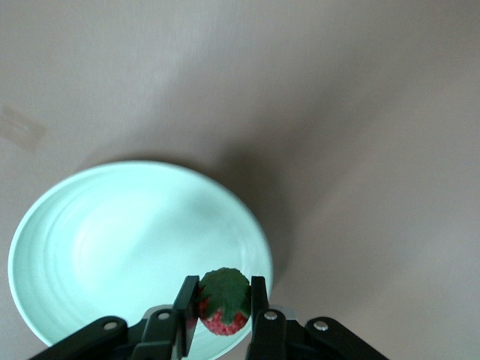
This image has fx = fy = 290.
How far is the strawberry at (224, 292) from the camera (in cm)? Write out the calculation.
Real size ≈ 3.3 cm
Opposite edges: (224, 268), (224, 335)
Size in the image = 335 - 268 = 67 px
Distance from the camera = focal length × real size / size in the image = 290 × 3.3 / 67 = 14.3 cm
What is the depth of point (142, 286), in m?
0.25
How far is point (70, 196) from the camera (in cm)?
21.3
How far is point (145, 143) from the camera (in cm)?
21.9
